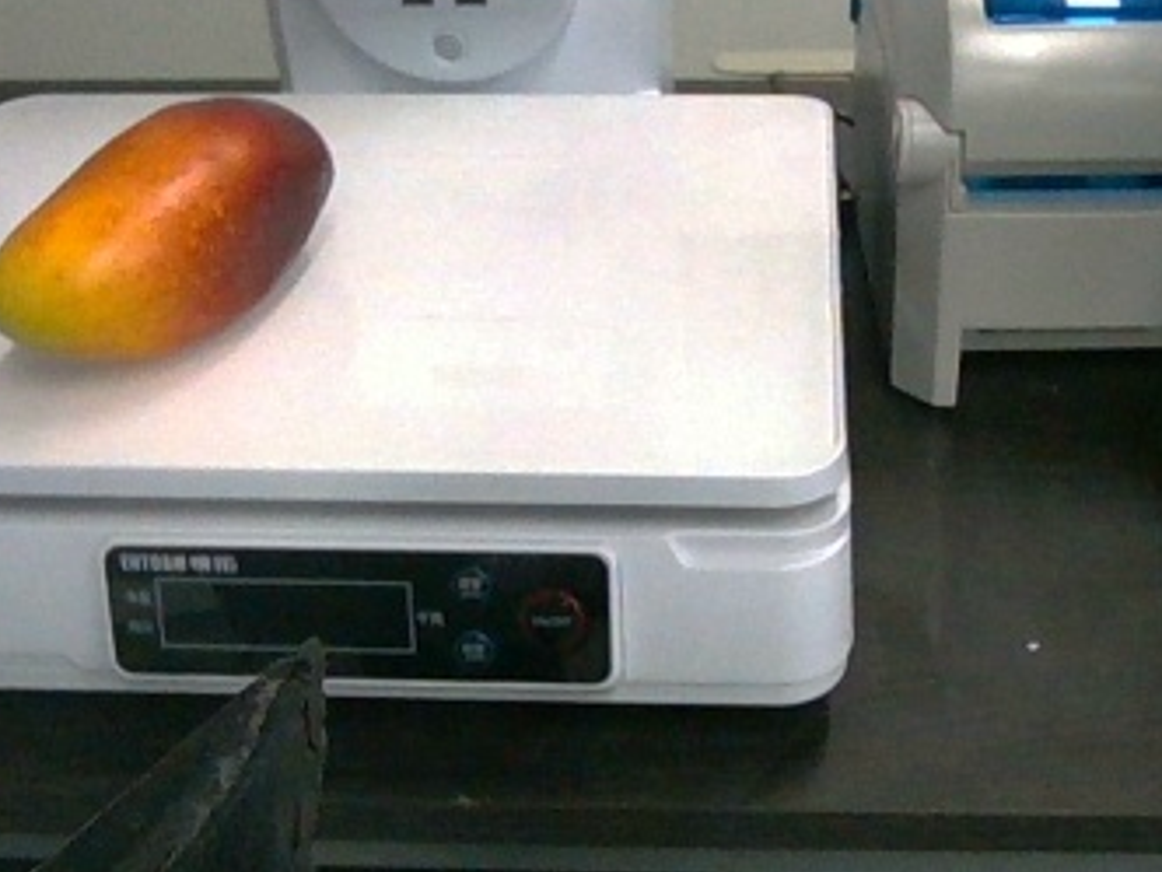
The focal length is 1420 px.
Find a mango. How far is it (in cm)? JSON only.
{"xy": [159, 225], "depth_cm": 37.7}
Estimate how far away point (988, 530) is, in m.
0.481
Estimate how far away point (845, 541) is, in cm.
38.0
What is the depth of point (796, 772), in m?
0.387
